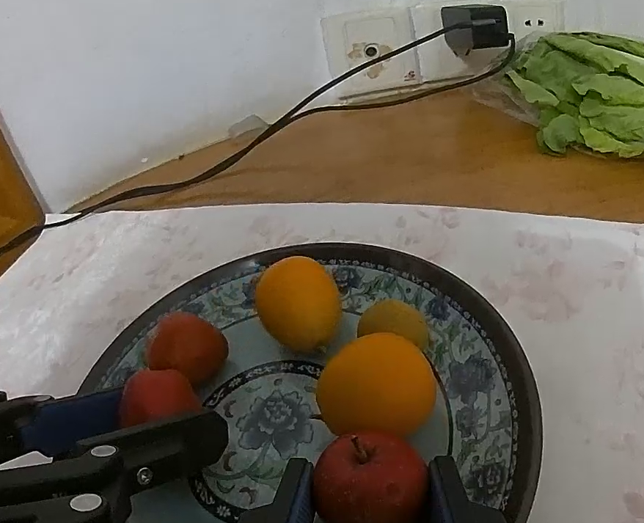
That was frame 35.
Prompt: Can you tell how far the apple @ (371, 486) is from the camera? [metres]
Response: 0.096 metres

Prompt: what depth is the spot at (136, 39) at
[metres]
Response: 0.373 metres

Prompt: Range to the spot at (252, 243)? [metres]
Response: 0.264 metres

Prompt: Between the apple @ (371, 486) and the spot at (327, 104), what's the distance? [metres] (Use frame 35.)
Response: 0.410 metres

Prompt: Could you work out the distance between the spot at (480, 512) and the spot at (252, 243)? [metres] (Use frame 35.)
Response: 0.207 metres

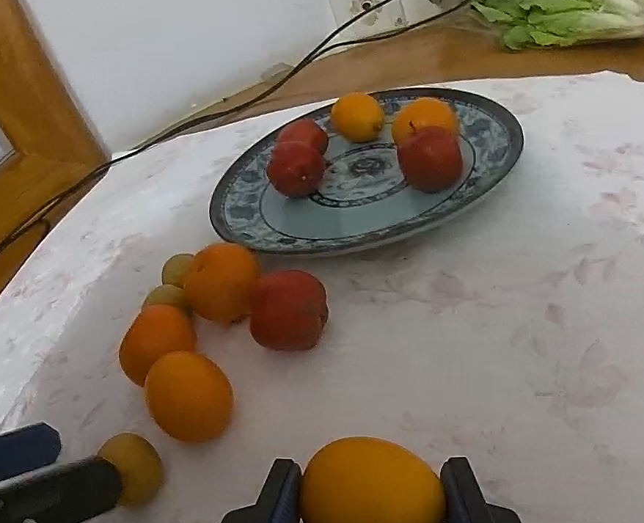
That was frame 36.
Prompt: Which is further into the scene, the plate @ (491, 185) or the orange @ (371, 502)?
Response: the plate

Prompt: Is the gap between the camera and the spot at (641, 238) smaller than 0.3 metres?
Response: yes

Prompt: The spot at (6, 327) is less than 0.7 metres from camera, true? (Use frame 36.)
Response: yes

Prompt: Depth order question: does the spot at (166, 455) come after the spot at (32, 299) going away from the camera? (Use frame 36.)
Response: no

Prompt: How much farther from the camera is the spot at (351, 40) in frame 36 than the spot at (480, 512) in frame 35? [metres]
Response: 0.458 metres

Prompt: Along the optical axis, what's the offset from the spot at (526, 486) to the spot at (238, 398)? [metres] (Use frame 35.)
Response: 0.067 metres

